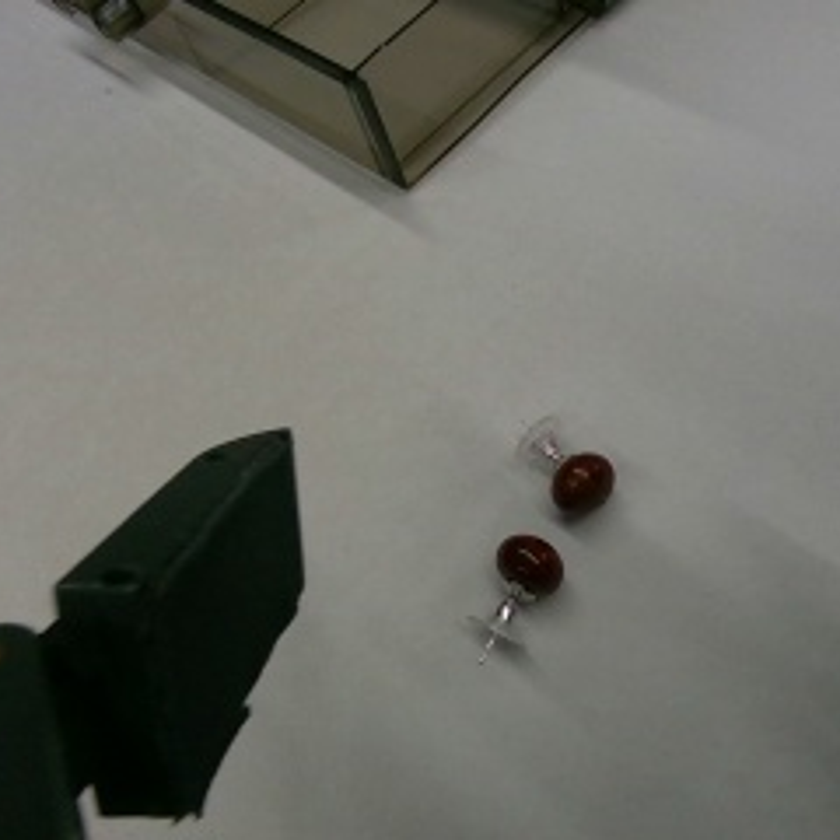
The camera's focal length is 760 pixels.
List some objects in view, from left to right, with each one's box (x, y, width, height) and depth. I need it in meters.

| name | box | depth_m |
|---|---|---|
| transparent plastic tray | [133, 0, 455, 186] | 0.159 |
| clear push pin | [469, 536, 95, 129] | 0.120 |
| clear push pin | [518, 416, 98, 98] | 0.124 |

